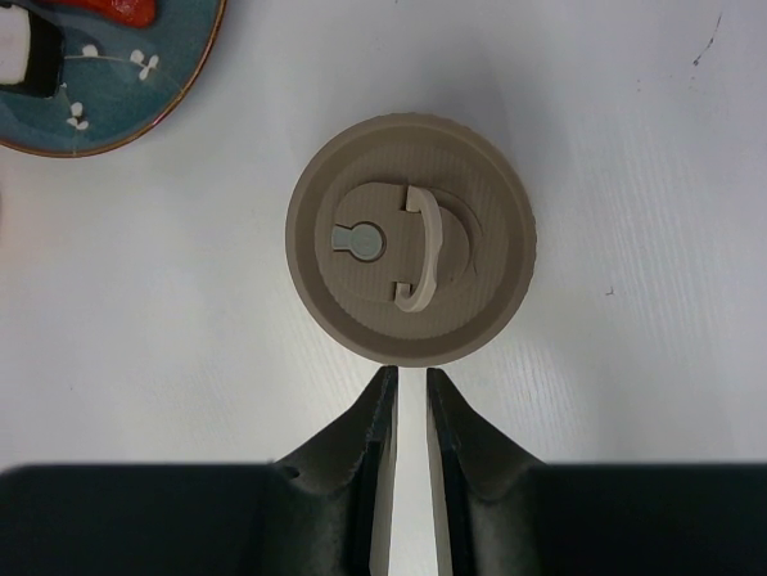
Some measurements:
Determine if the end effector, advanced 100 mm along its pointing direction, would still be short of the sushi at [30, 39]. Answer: yes
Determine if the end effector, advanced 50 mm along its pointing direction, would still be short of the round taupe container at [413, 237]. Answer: yes
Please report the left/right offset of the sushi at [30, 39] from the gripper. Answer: left 0.195 m
